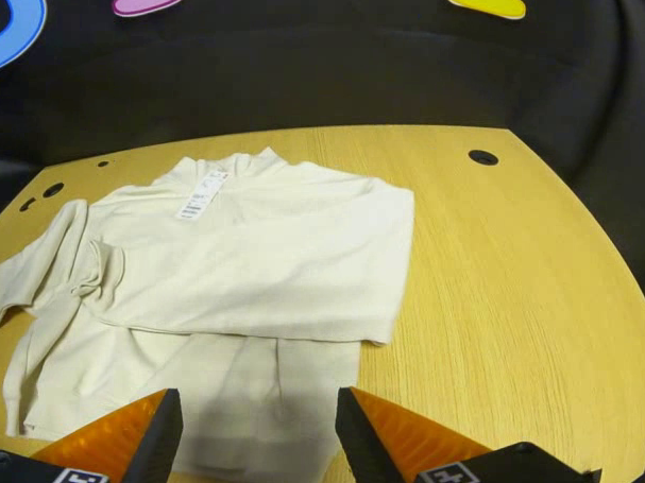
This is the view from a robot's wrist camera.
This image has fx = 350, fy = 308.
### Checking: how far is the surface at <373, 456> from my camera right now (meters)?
About 0.092 m

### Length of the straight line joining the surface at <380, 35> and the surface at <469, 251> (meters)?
About 0.417 m

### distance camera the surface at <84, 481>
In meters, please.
About 0.050 m

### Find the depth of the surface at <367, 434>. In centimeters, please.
About 10.5 cm

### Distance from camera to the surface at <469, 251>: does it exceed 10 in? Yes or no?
Yes

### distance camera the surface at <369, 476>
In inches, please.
About 3.5 in

